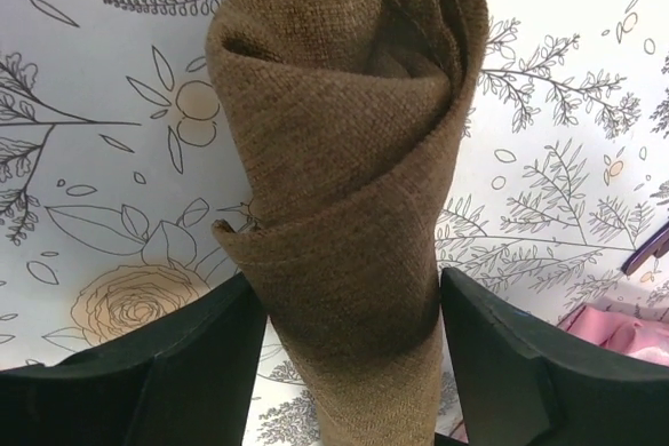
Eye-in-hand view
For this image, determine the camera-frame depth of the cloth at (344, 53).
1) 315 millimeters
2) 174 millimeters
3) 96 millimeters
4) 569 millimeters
3
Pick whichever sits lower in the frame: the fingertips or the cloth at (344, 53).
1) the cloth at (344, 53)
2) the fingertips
2
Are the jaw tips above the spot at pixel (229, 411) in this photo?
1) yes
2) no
1
